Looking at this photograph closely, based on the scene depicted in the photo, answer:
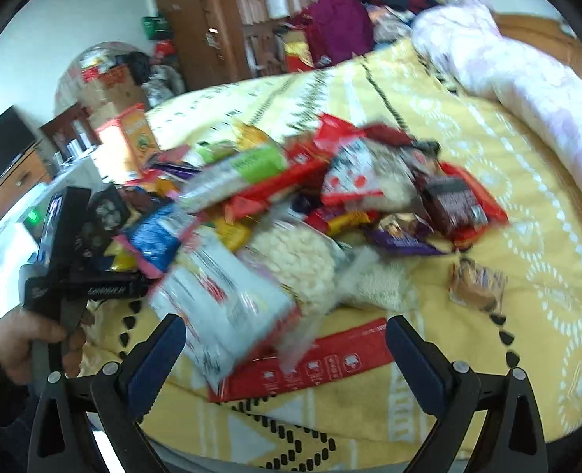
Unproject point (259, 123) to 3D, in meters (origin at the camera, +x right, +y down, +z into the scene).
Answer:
(-0.075, -0.270, 0.524)

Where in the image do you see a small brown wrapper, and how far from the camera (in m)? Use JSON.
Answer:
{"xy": [477, 285], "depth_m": 0.159}

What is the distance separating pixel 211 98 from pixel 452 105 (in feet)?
3.061

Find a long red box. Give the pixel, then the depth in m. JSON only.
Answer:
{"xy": [307, 369], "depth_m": 0.150}

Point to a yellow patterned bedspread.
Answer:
(502, 208)

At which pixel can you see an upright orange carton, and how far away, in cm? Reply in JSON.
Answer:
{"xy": [130, 141], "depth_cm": 34.9}

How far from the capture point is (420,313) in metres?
0.169

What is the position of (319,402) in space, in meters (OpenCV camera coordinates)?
(0.020, 0.115, 0.138)

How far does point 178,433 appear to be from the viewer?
127 millimetres

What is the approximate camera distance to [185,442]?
122 millimetres

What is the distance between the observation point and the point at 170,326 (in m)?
0.090

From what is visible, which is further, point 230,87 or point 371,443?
point 230,87

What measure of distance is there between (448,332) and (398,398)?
0.221ft

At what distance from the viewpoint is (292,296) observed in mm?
165

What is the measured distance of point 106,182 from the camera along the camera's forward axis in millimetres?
287

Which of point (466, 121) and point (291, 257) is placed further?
point (466, 121)

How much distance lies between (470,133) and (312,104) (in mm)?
401

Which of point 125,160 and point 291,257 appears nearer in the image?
point 291,257

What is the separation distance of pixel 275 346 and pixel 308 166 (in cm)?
15.4

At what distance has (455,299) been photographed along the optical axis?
0.169 metres

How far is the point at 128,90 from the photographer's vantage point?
1.379m
